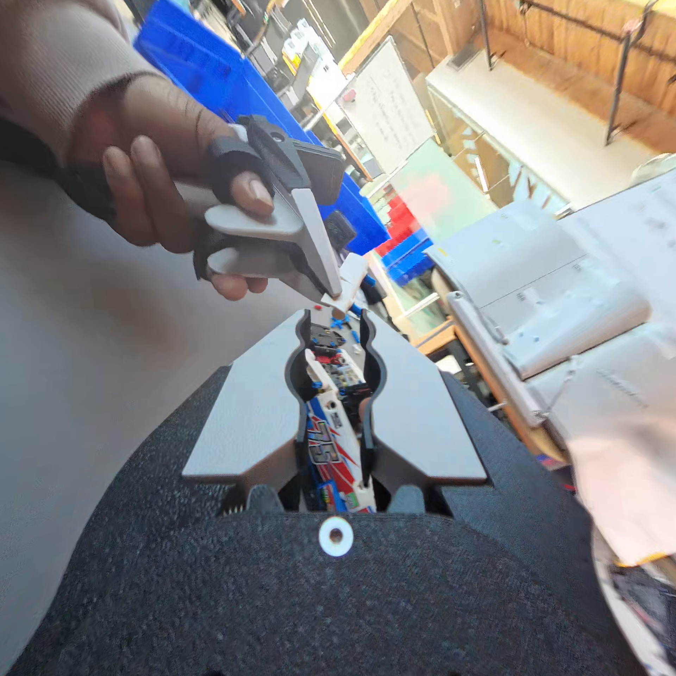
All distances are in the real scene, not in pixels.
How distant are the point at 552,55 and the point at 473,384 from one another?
202.16 inches

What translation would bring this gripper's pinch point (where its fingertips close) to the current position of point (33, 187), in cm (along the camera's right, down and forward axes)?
(-20.1, -8.5, 3.4)

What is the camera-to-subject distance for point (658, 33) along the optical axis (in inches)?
103.94

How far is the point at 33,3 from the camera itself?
14.0 cm

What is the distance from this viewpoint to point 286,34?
3321mm

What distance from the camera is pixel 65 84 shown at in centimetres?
14.2

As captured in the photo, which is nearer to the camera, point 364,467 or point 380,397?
point 380,397

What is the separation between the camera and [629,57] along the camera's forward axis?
2991mm

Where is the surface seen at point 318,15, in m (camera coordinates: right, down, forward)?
(-0.292, -4.912, 4.317)

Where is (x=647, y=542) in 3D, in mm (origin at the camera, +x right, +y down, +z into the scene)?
(378, 250, 347)

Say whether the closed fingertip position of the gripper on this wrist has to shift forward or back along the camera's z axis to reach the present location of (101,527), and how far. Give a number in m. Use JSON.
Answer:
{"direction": "back", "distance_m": 0.099}

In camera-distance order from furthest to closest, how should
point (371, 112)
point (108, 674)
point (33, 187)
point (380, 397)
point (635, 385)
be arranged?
point (371, 112), point (635, 385), point (33, 187), point (380, 397), point (108, 674)

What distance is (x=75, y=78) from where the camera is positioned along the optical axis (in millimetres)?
142

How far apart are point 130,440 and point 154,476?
0.12 m

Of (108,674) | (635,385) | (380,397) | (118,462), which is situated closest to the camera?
(108,674)

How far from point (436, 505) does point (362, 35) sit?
641.1 centimetres

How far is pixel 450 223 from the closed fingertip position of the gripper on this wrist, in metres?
5.06

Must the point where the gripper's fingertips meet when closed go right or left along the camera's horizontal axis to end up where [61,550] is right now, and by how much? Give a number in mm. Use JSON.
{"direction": "left", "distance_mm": 110}

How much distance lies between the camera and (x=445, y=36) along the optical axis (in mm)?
4715

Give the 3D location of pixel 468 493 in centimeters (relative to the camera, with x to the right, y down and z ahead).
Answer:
(2.8, 3.3, 6.0)

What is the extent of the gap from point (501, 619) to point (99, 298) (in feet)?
0.77

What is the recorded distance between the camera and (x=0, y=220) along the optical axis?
0.16 meters

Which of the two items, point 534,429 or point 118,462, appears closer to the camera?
point 118,462

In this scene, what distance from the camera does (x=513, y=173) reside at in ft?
14.90

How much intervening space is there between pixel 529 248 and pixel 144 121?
49.0cm

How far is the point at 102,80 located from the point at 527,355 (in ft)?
1.53

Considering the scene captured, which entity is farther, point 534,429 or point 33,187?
point 534,429
